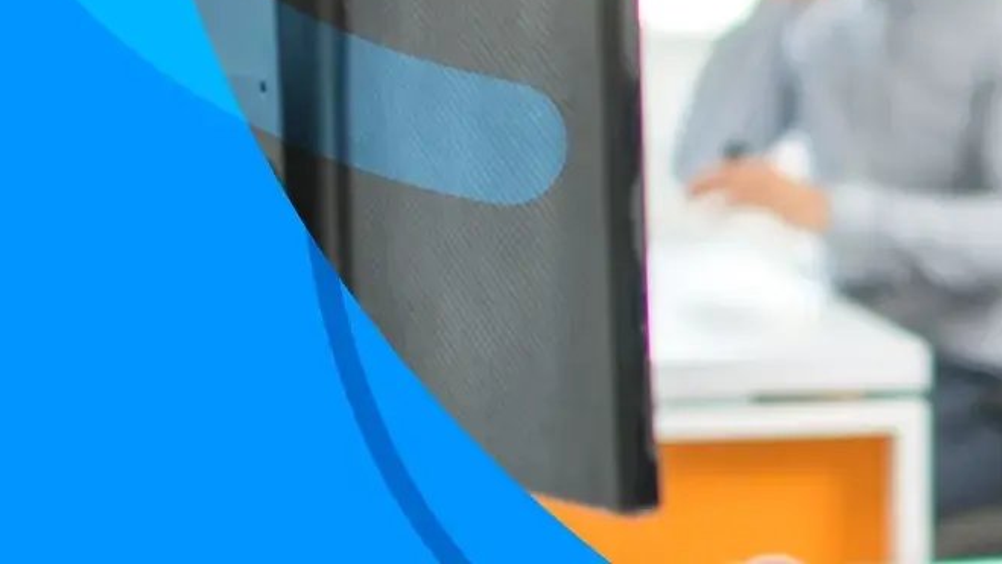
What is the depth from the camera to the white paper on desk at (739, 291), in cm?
292.9
